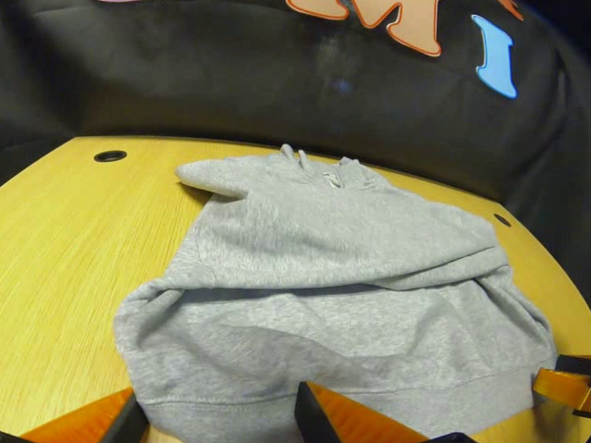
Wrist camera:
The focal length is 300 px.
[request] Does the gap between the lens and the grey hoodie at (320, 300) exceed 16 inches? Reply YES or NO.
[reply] NO
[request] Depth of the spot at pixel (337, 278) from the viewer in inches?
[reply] 8.5 inches
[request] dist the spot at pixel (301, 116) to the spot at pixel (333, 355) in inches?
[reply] 18.7 inches
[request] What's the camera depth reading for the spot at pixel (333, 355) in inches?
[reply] 6.1 inches
